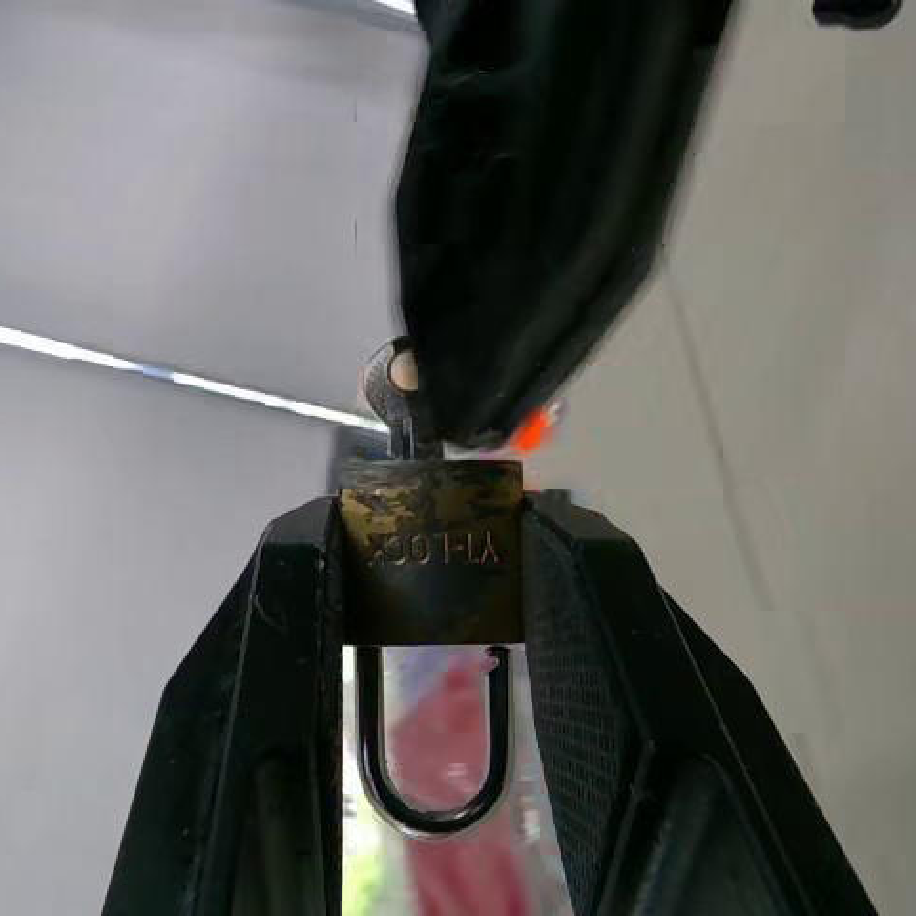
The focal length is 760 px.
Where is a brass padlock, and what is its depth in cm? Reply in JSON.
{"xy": [430, 525], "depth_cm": 9.5}
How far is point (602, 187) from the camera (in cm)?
7.5
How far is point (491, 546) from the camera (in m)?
0.10
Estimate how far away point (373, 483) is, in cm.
9.6
